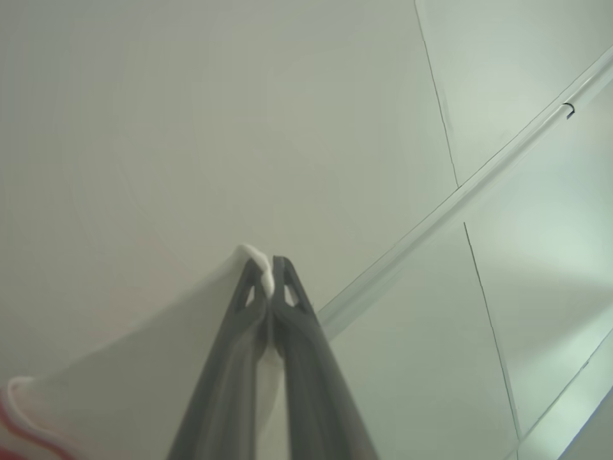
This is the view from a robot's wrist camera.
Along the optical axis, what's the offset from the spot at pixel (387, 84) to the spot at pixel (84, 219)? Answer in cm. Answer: -12.2
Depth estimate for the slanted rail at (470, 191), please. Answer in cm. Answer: 55.9
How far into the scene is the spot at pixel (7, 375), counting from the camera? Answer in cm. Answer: 28.4
